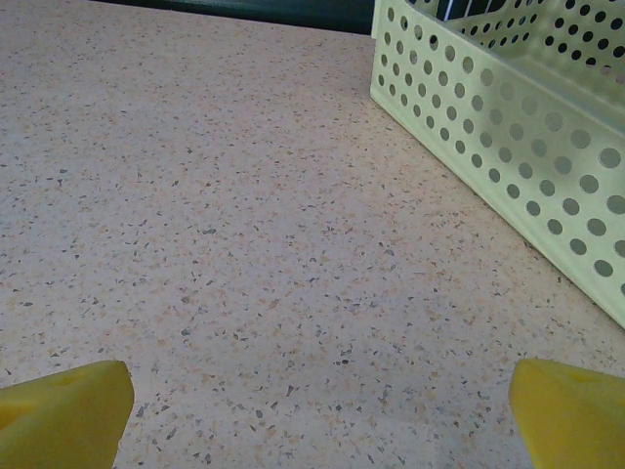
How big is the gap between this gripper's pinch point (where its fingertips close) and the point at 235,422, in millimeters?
80

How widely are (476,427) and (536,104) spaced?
0.499 feet

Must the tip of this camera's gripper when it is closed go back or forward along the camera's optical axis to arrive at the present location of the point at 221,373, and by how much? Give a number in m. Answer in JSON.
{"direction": "forward", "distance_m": 0.073}

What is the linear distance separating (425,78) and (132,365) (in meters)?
0.233

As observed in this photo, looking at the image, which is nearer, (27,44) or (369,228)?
(369,228)

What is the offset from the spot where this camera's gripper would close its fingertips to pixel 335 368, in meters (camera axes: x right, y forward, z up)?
(0.008, 0.077, -0.024)

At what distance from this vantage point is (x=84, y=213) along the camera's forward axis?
21.8 centimetres

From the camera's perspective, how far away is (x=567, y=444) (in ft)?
0.242

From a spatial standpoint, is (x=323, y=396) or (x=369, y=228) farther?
(x=369, y=228)

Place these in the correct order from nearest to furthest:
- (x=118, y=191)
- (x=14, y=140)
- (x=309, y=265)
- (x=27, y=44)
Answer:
(x=309, y=265) < (x=118, y=191) < (x=14, y=140) < (x=27, y=44)

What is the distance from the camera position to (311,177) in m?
0.249

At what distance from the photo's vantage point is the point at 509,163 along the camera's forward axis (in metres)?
0.212

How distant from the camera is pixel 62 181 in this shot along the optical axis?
0.233 m

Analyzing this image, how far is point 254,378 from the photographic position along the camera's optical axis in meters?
0.165

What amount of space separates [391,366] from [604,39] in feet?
1.113

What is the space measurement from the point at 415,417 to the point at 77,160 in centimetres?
24.7

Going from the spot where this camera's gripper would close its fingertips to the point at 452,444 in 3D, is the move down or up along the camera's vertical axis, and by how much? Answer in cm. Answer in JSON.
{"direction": "down", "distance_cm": 4.9}

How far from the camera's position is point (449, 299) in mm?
197

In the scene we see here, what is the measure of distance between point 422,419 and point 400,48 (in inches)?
8.94

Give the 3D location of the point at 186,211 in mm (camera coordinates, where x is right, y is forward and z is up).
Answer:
(-75, 223, 16)

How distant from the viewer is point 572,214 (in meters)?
0.189

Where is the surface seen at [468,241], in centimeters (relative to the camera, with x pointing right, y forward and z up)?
(9.0, 22.3, -0.2)

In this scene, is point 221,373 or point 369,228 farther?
point 369,228

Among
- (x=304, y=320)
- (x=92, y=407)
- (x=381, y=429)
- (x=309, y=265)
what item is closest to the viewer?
(x=92, y=407)

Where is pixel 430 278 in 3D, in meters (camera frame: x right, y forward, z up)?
(0.062, 0.205, -0.022)

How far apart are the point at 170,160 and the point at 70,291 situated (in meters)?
0.103

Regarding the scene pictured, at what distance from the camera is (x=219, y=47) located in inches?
13.90
